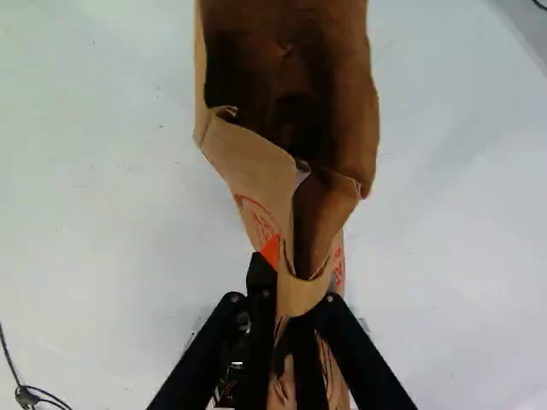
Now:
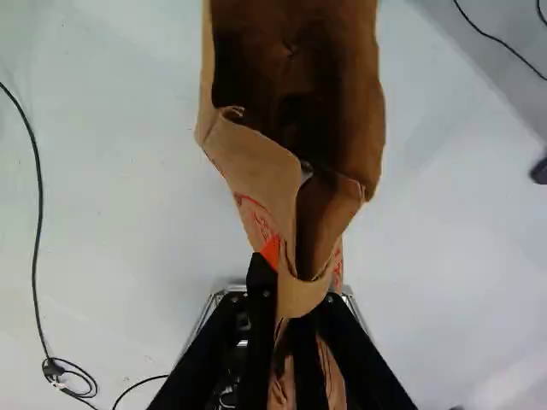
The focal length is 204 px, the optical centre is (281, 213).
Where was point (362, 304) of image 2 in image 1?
[375, 334]
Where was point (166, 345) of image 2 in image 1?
[147, 378]
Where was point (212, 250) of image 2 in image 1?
[195, 276]
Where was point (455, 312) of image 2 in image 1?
[479, 339]
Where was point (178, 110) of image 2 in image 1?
[144, 104]
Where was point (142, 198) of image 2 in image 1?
[106, 215]
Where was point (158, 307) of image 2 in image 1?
[135, 338]
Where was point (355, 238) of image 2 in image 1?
[368, 261]
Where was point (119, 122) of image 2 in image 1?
[71, 121]
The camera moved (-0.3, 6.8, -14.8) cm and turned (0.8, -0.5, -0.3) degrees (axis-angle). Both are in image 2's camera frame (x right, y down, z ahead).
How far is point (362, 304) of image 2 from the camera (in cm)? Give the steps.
Match in image 1: (375, 334)
Lens distortion: small
Corrected for the turn = (375, 334) rotated by (-0.8, 0.5, 0.3) degrees = (377, 339)
Parallax in y = 339 - 304 = 35 px
Pixels from centre = 339 - 213 = 126 px
Depth = (focal length * move down - pixels from centre * move ahead) / parallax = (204 * 6.8 - 126 * (-14.8)) / 35 = (1387.2 - (-1864.8)) / 35 = 3252 / 35 = 92.9 cm
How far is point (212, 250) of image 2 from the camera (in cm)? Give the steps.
Match in image 1: (195, 276)
Lens distortion: small
Corrected for the turn = (195, 276) rotated by (-0.8, 0.5, 0.3) degrees = (196, 278)
Parallax in y = 278 - 250 = 28 px
Pixels from centre = 278 - 213 = 65 px
Depth = (focal length * move down - pixels from centre * move ahead) / parallax = (204 * 6.8 - 65 * (-14.8)) / 28 = (1387.2 - (-962)) / 28 = 2349.2 / 28 = 83.9 cm
